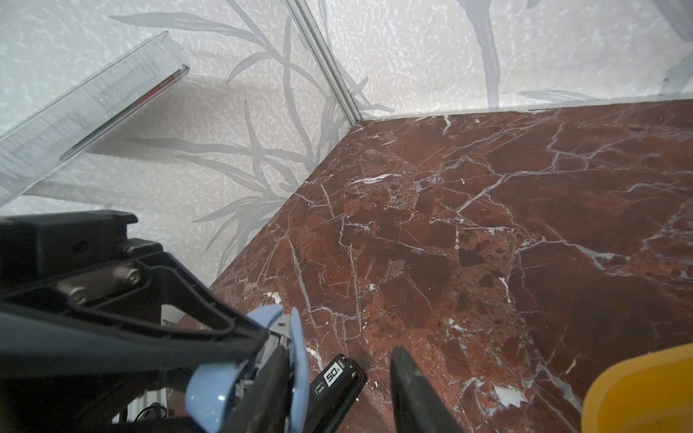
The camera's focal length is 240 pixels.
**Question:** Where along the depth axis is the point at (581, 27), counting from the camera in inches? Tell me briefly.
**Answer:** Somewhere near 12.6 inches.

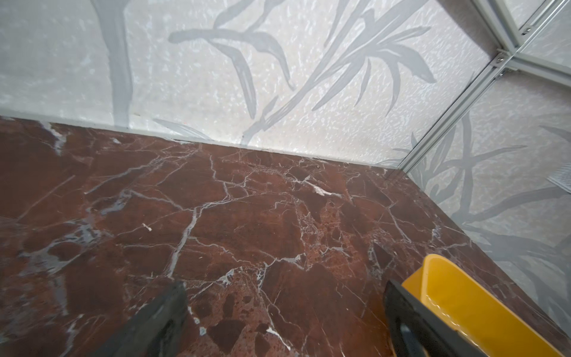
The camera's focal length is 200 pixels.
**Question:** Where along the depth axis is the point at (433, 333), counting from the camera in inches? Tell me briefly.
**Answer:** Somewhere near 2.5 inches.

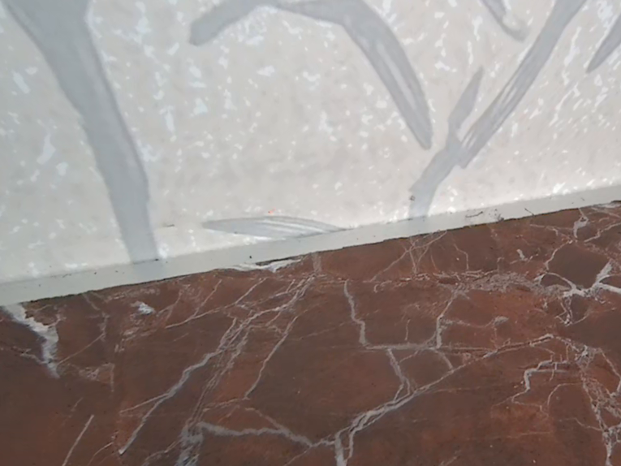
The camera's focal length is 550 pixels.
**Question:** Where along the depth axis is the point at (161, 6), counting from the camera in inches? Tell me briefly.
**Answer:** Somewhere near 12.9 inches.

